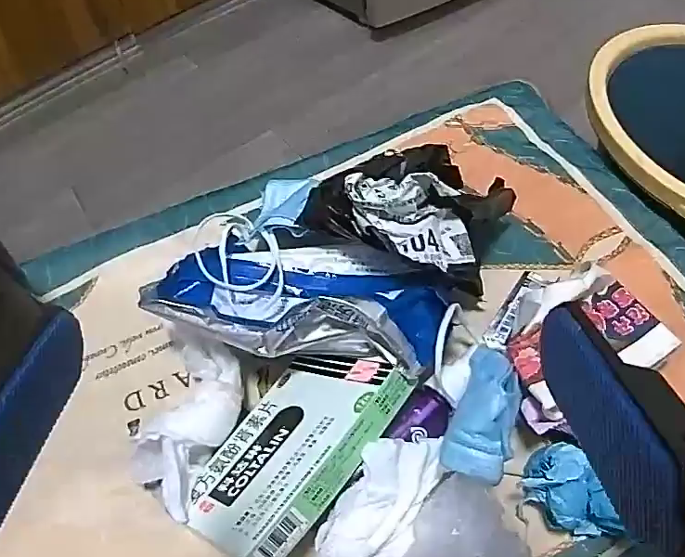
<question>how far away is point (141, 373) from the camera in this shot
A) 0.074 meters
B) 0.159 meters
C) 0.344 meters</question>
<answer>C) 0.344 meters</answer>
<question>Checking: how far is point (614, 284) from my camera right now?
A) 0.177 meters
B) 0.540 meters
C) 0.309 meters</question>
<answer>C) 0.309 meters</answer>
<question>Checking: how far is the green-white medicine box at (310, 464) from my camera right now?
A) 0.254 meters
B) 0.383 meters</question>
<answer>A) 0.254 meters</answer>
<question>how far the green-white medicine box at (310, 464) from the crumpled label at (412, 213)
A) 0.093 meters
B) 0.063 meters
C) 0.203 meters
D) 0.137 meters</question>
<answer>D) 0.137 meters</answer>
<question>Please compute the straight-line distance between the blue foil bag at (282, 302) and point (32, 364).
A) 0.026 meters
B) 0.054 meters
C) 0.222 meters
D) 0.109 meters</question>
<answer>C) 0.222 meters</answer>
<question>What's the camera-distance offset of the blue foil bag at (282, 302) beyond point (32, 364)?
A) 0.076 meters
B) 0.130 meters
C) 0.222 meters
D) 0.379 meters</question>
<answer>C) 0.222 meters</answer>
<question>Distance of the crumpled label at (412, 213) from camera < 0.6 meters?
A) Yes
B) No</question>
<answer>A) Yes</answer>
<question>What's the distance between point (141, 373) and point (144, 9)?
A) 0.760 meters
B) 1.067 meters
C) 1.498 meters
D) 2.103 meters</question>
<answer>A) 0.760 meters</answer>
